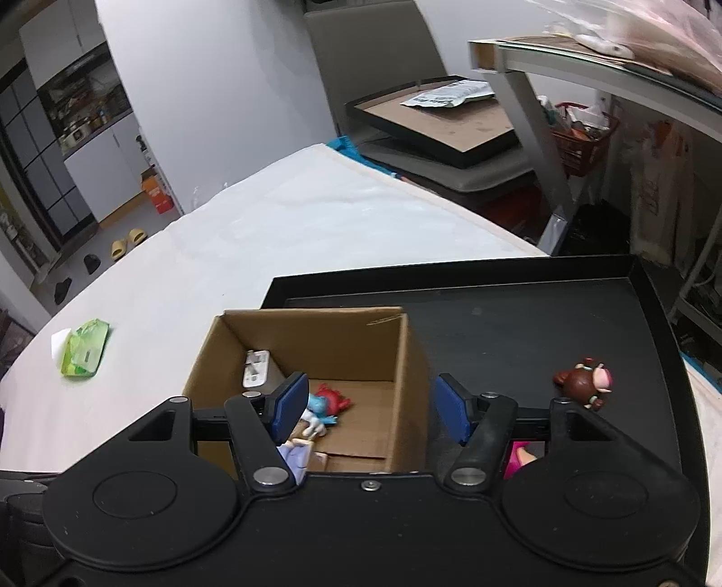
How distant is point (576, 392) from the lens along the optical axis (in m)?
0.220

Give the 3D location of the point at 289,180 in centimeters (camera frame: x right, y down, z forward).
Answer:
(-15.8, -22.6, 61.3)

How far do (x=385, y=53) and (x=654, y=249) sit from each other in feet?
2.616

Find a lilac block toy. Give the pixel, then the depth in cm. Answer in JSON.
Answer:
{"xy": [296, 456], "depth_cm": 21.3}

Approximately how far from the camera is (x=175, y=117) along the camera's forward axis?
1149 mm

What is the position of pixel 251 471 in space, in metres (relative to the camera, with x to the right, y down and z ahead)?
(-0.023, 0.034, 0.057)

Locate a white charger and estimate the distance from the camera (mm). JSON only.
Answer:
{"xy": [256, 368], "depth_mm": 260}

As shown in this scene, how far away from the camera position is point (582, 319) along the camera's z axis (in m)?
0.280

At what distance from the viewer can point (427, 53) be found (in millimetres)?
785

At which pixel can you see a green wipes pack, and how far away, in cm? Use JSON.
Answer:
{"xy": [83, 347], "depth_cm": 37.1}

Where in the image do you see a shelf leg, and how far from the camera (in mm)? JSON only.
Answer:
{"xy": [536, 135], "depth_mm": 391}

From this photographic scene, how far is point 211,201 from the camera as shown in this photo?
2.145ft

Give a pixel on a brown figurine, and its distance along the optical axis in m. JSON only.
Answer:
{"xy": [584, 382], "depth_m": 0.218}

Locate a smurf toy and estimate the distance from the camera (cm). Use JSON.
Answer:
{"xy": [326, 404], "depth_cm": 25.4}

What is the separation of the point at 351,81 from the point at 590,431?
87.7cm

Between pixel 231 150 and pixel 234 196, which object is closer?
pixel 234 196

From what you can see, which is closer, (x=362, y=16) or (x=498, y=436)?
(x=498, y=436)

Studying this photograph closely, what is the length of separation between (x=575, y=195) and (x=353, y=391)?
61.5cm

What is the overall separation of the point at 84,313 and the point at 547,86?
114.8 centimetres

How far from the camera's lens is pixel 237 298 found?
0.413 metres

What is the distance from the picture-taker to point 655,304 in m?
0.240

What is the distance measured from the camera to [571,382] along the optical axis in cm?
22.6

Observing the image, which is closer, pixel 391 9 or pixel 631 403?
pixel 631 403
